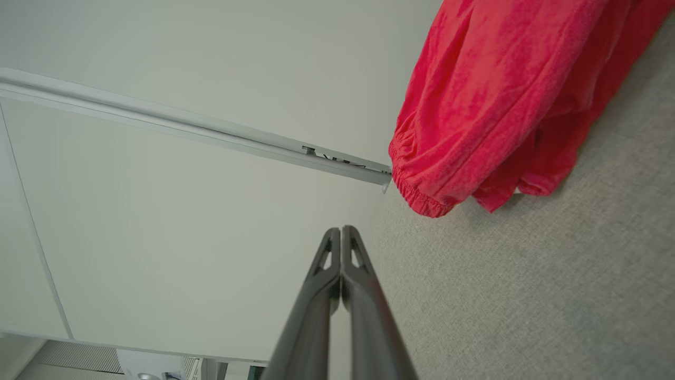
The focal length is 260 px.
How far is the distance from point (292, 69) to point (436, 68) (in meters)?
0.41

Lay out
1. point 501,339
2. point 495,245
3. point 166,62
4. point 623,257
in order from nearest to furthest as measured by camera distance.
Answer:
point 623,257 → point 501,339 → point 495,245 → point 166,62

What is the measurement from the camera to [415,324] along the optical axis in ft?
0.82

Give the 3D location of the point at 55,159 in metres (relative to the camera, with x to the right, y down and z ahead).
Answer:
(-0.637, -0.119, 0.564)

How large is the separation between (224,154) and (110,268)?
0.48 meters

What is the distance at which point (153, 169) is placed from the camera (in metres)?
0.59

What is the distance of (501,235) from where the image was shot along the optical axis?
183 millimetres

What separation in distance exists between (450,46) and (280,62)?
419 mm

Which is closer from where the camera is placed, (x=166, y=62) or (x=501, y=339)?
(x=501, y=339)

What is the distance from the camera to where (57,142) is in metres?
0.55

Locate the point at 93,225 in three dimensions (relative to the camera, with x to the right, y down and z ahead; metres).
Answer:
(-0.617, 0.036, 0.644)

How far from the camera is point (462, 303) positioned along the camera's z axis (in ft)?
0.66

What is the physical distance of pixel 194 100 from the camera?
0.53m

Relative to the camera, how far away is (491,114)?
0.446ft

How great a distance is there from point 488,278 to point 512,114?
0.11 meters

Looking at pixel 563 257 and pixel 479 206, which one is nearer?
pixel 563 257

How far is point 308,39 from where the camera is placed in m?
0.49

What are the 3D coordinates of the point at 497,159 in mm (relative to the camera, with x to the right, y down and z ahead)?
(90, -29, 142)

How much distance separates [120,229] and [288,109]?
0.53 metres

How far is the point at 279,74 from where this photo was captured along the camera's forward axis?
1.681 feet

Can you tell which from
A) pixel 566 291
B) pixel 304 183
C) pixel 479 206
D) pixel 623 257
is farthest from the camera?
pixel 304 183

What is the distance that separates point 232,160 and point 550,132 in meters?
0.58
